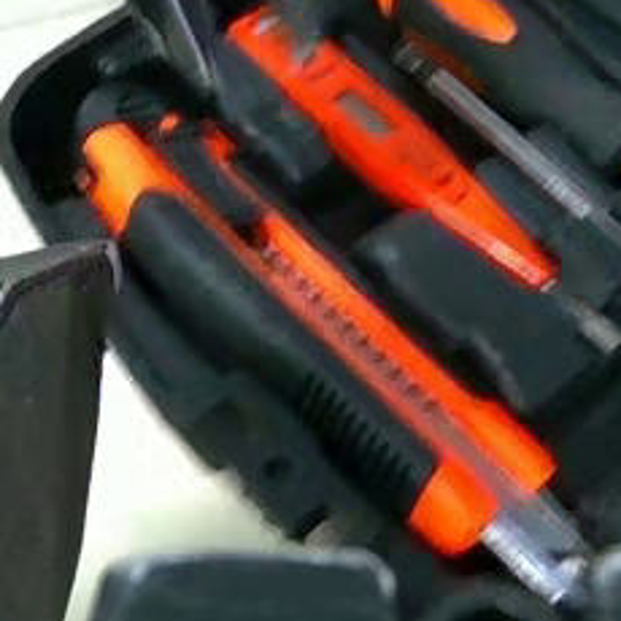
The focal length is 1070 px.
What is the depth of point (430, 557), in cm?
19.0
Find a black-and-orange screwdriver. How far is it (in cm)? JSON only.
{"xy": [438, 454], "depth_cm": 19.3}
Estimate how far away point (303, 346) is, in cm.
20.6
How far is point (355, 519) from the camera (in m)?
0.19
